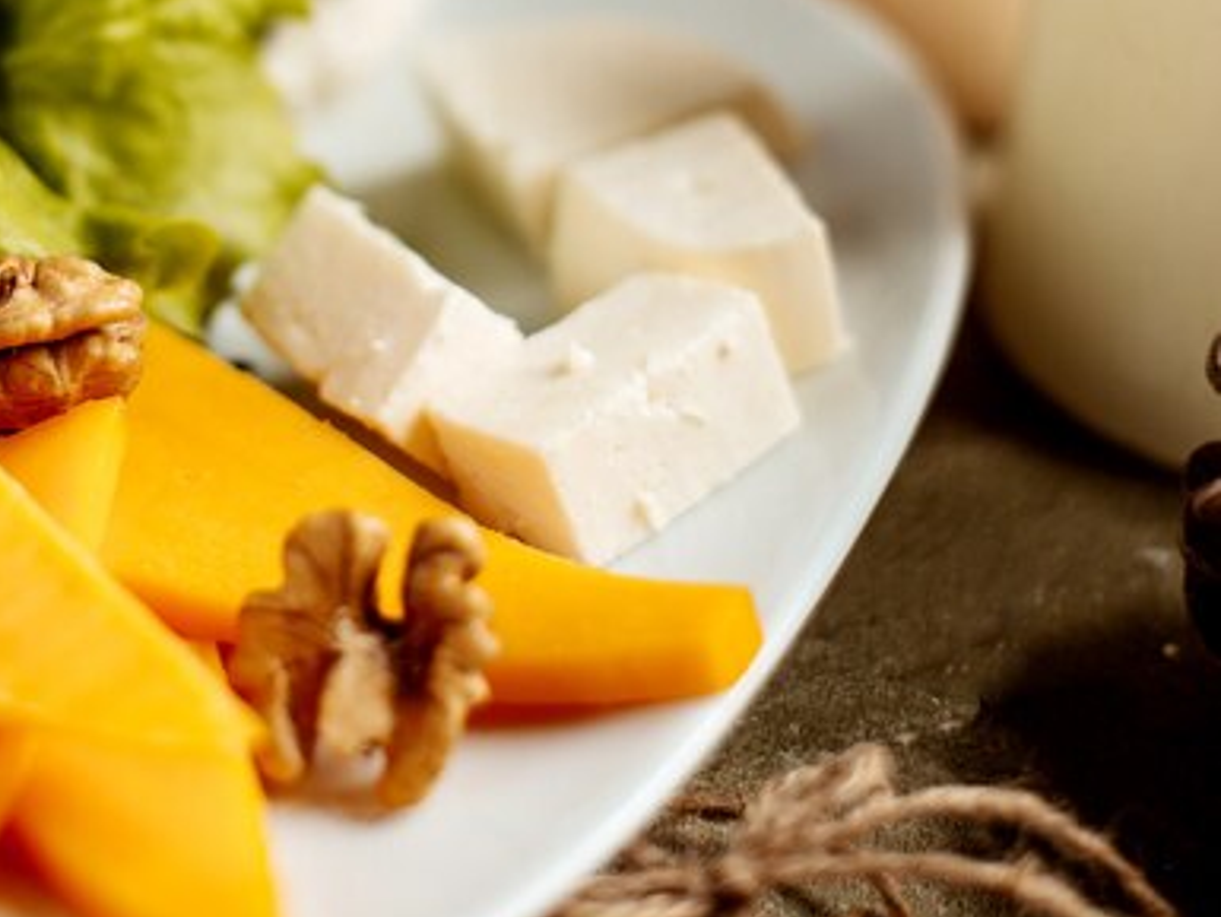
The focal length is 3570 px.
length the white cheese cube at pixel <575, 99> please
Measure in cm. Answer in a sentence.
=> Tip to tip, the white cheese cube at pixel <575, 99> measures about 4.1 cm.
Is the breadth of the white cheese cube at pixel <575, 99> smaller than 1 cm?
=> no
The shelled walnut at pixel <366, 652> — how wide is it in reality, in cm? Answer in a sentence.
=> Width-wise, the shelled walnut at pixel <366, 652> comes in at 3.0 cm.
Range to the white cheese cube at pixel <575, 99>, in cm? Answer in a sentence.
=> From the look of it, the white cheese cube at pixel <575, 99> is 45.7 cm from the camera.
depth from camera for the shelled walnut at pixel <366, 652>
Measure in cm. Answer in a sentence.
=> Seen from the camera, the shelled walnut at pixel <366, 652> lies at a depth of 36.1 cm.
